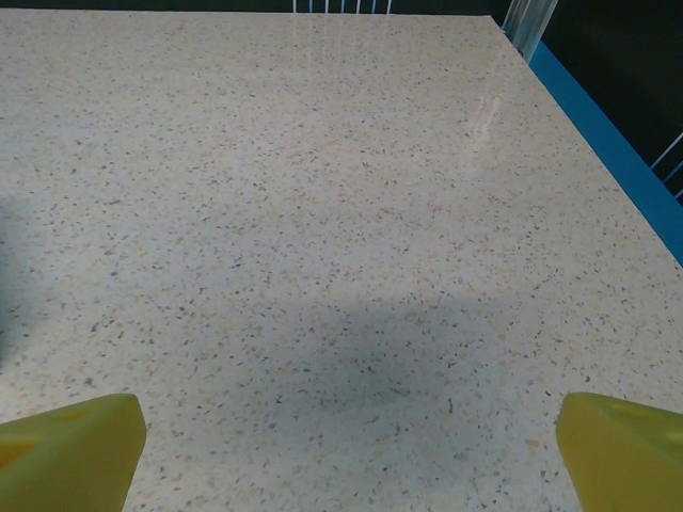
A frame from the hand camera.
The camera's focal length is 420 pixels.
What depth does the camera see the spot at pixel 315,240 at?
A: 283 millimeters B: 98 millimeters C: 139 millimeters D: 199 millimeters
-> A
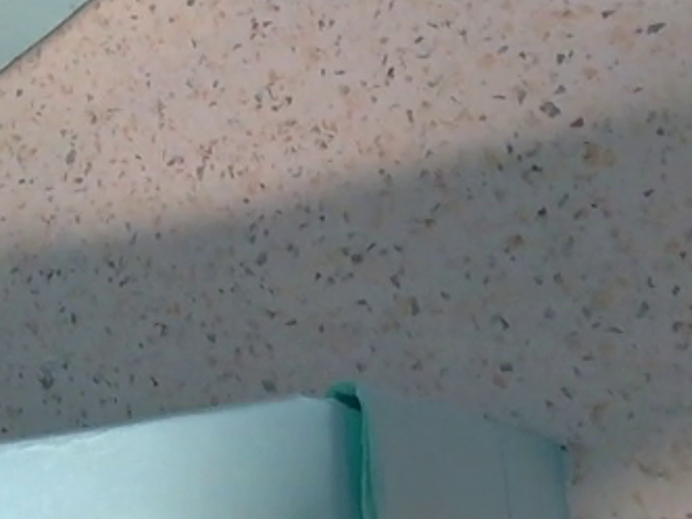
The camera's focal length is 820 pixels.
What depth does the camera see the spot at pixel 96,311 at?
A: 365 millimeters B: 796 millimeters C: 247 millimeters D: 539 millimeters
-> C
